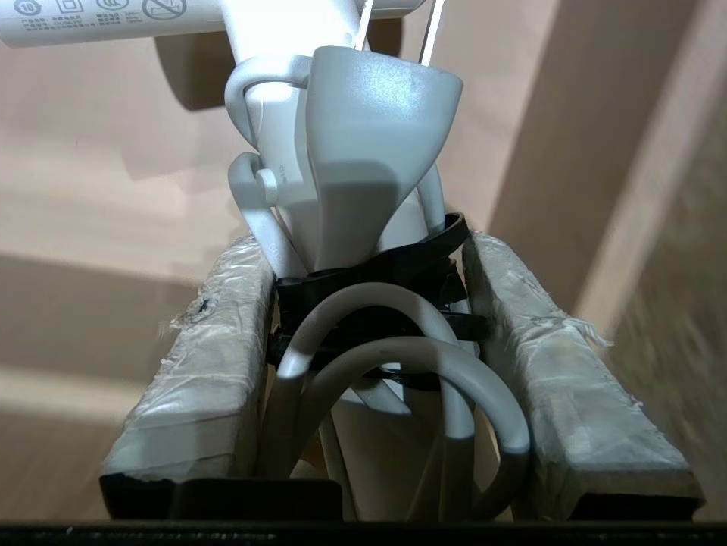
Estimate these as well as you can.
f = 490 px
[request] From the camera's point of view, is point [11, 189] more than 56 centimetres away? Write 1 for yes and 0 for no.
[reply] 0
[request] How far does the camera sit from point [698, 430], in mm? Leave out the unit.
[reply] 287
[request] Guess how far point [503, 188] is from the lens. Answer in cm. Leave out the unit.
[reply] 31.1
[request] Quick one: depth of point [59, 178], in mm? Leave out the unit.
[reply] 283
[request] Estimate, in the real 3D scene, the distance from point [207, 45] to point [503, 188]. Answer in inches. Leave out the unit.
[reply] 7.7
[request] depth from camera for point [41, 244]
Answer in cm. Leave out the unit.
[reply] 29.4
